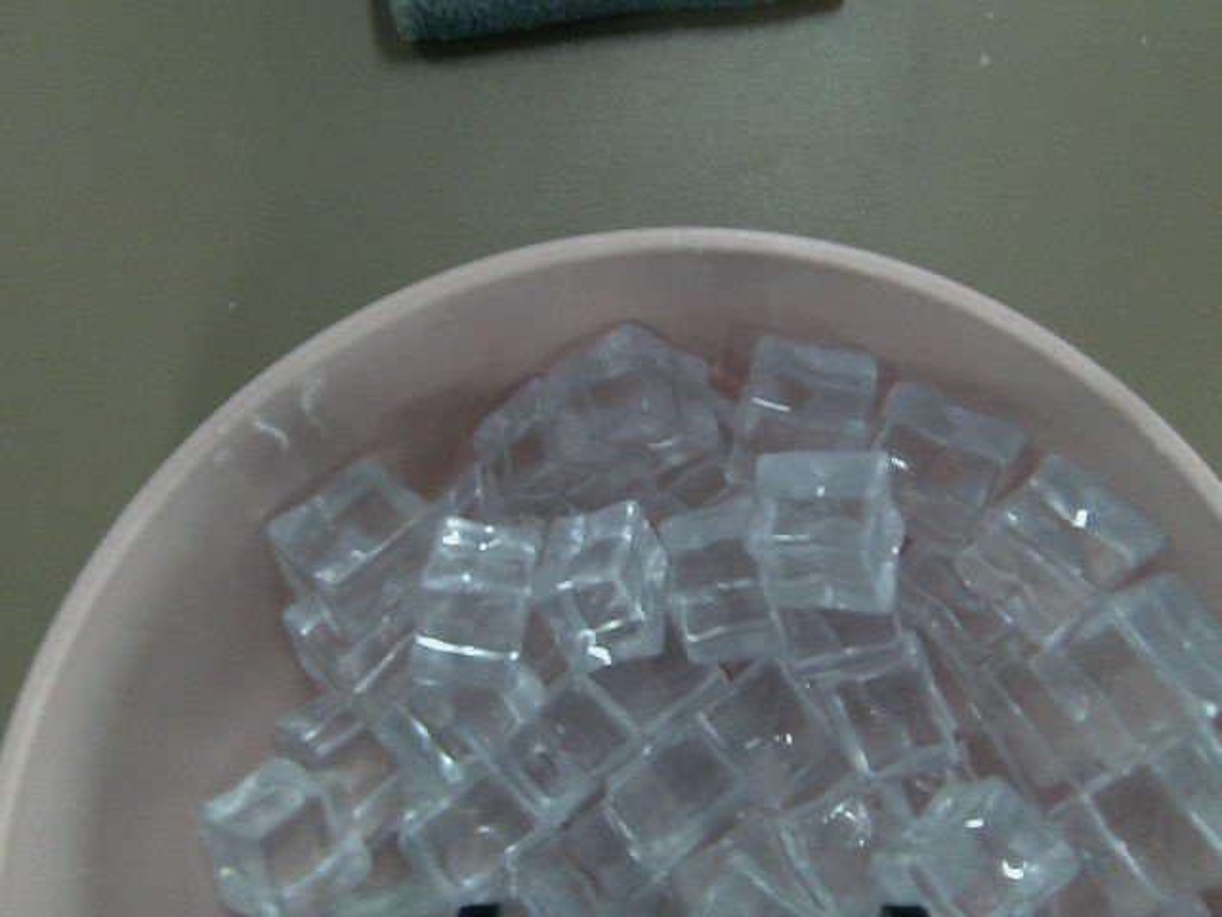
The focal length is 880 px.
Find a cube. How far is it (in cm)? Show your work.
Location: (808, 396)
Edge pixels: (739, 406), (869, 426)
Apparent size = sqrt((869 - 739)^2 + (426 - 406)^2) = 132 px
Physical size: about 2.3 cm
Distance from the camera = focal length * physical size / apparent size = 880 * 2.3 / 132 = 15.3 cm
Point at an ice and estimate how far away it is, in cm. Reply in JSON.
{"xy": [287, 851], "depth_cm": 16.4}
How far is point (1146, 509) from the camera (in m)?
0.14
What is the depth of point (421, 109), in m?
0.23
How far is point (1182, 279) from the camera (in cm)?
24.1
